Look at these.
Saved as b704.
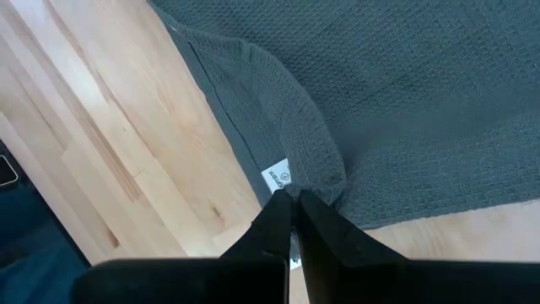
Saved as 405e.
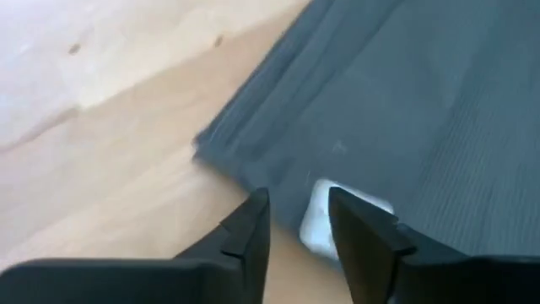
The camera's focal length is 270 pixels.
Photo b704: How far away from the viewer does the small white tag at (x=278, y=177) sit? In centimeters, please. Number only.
21.5
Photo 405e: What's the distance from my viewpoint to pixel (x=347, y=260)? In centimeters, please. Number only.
8.5
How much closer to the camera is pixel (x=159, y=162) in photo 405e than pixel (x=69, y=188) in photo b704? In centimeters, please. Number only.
18.5
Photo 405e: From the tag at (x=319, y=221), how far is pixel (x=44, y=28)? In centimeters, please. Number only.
19.8
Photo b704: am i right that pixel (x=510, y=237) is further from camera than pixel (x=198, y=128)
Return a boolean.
False
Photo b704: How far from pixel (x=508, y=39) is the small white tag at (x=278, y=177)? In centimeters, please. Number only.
16.0
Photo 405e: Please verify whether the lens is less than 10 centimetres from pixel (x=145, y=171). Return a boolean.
False
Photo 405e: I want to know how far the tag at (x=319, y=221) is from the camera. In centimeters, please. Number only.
15.7
